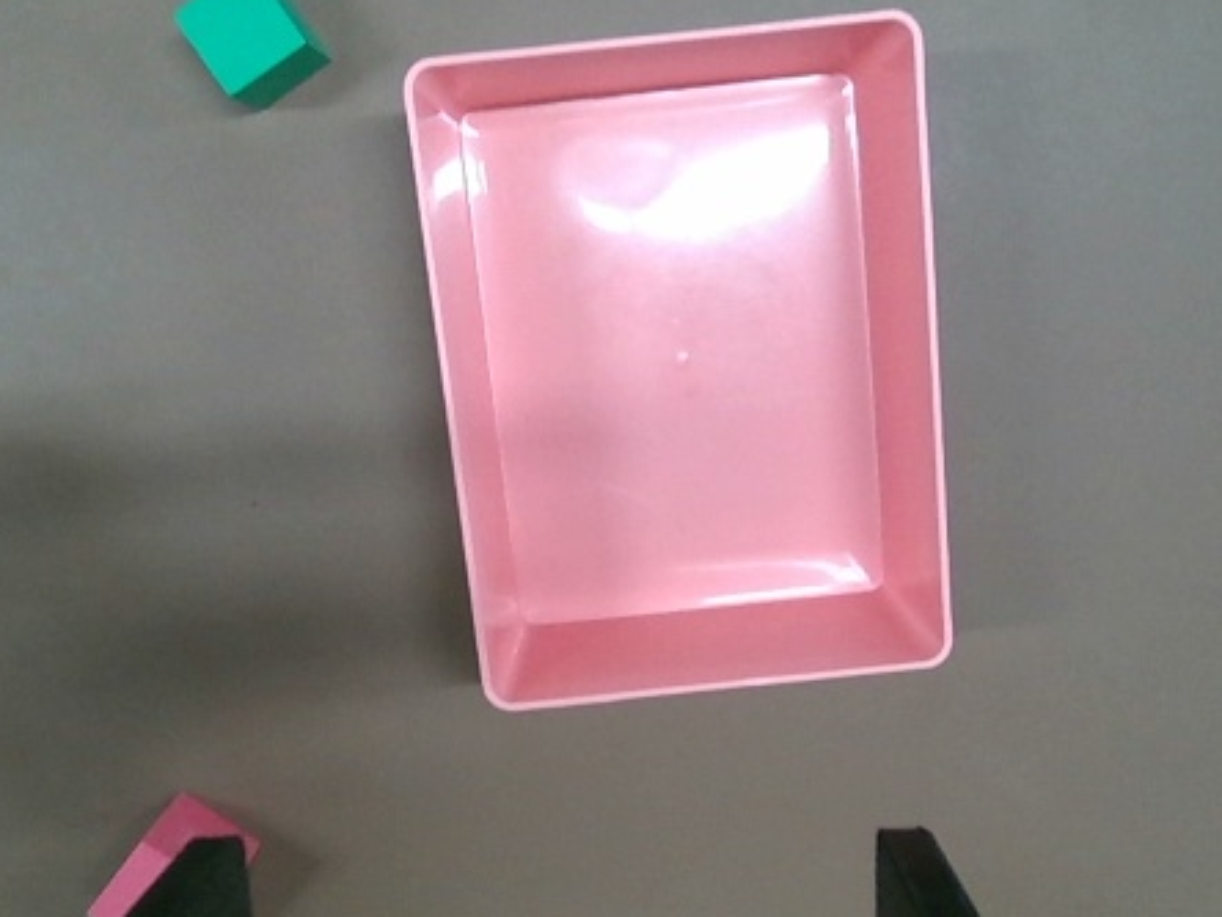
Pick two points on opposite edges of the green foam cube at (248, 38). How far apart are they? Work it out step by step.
Physical span ≈ 5.3 cm
Edge pixels: (210, 67), (294, 5)
Apparent span = √((294 − 210)² + (67 − 5)²) = 104 px
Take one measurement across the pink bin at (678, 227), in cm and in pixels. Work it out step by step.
Physical span ≈ 24.4 cm
Edge pixels: (443, 387), (933, 337)
Apparent span = √((933 − 443)² + (387 − 337)²) = 493 px
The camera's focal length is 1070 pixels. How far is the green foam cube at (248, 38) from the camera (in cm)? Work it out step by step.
Depth = focal length × physical span / apparent span = 1070 × 5.3 / 104 = 54.5 cm
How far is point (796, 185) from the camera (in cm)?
59.4
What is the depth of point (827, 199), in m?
0.59
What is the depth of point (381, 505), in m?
0.63
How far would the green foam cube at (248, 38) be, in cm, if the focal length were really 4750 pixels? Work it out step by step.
Depth = focal length × physical span / apparent span = 4750 × 5.3 / 104 = 242.1 cm
